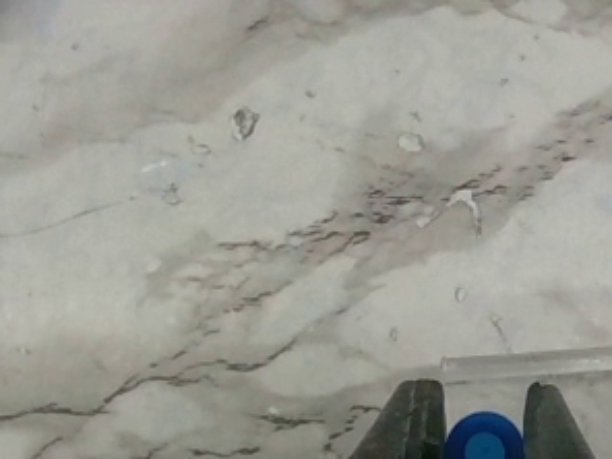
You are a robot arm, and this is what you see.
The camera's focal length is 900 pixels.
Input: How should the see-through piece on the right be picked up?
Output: Grip it gently across its narrow side, since it may be fragile.
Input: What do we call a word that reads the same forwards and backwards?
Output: It is called a palindrome.
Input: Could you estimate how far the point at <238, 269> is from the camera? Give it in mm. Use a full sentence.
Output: The estimated depth of the point at <238, 269> from the camera is 228 mm.
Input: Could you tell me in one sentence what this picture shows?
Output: Two dark gripper jaws sit on either side of a round blue object above a pale, grey-veined marble-like surface, with a clear rod-like piece lying nearby.
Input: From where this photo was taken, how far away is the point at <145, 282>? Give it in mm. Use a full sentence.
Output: The point at <145, 282> appears at a camera distance of 232 mm.
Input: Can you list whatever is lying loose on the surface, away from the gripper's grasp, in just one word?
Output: Rod
